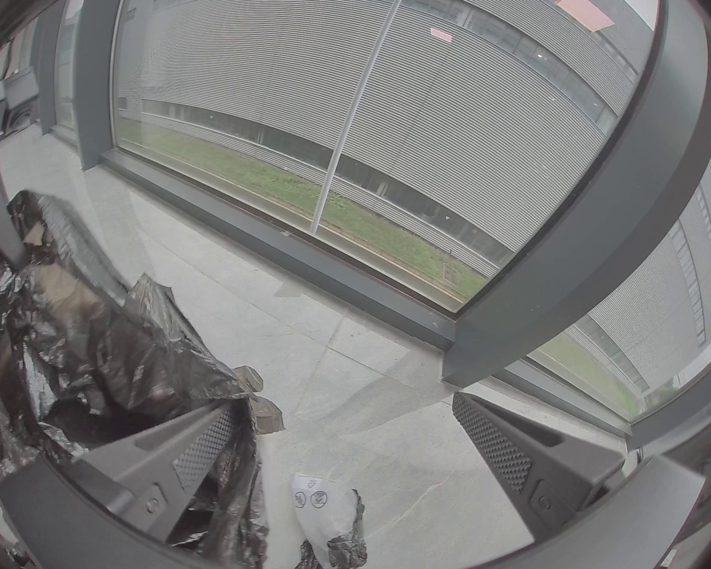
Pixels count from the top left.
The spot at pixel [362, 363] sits 40.9 cm from the camera.
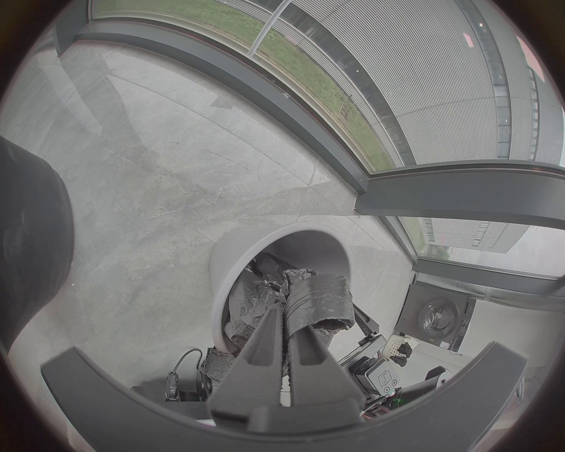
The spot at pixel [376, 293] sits 84.7 cm from the camera.
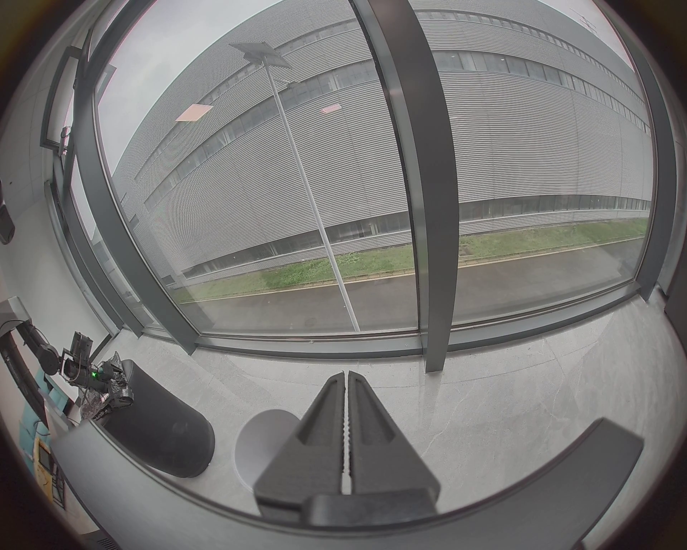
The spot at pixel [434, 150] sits 24.4 cm from the camera.
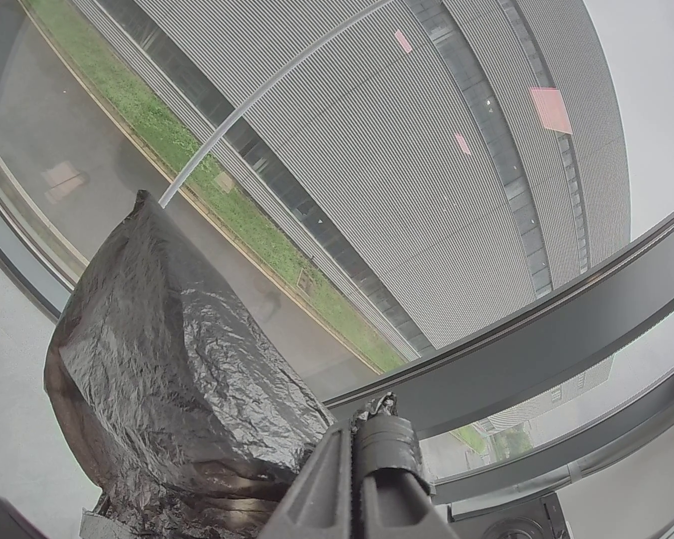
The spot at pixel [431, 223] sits 41.1 cm from the camera.
